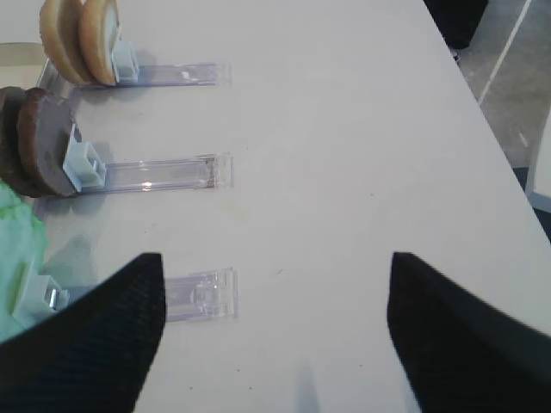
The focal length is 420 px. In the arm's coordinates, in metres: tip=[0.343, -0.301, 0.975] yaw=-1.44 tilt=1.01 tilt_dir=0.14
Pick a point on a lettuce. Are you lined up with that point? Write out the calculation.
Lettuce: at (17, 249)
Where the gripper would land if lowered vertically: (277, 408)
Gap right in the picture ≈ -0.177 m
Gap up in the picture ≈ 0.087 m
Picture right, in the arm's axes = (cos(yaw), sin(yaw)) = (cos(-1.44), sin(-1.44)) = (0.130, -0.991)
Picture up, in the arm's axes = (-sin(yaw), cos(yaw)) = (0.991, 0.130)
Move = gap right × picture right + gap up × picture up = -0.177 × (0.130, -0.991) + 0.087 × (0.991, 0.130) = (0.063, 0.187) m
New position = tip + move = (0.343, -0.301) + (0.063, 0.187) = (0.406, -0.114) m
Length of the move = √(0.063² + 0.187²) = 0.197 m
Lined up (within 0.02 m)? 0.197 ≥ 0.02, so no
